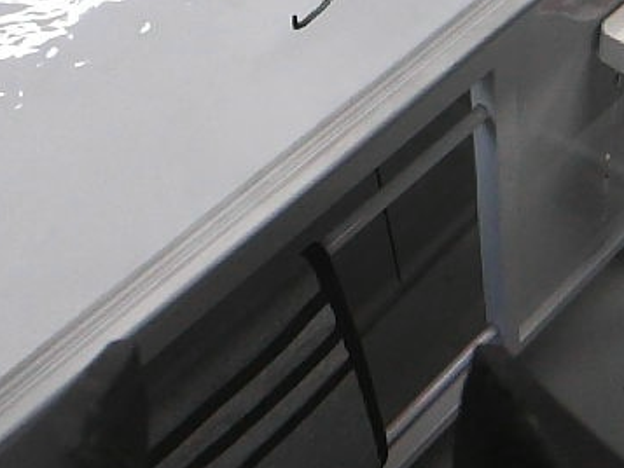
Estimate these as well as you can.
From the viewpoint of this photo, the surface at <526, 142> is 0.560 m away.
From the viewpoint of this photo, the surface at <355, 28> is 0.364 m away.
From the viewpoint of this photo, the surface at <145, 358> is 0.349 m away.
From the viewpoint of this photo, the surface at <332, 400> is 0.548 m away.
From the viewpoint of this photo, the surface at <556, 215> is 0.669 m away.
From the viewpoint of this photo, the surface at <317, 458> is 0.580 m away.
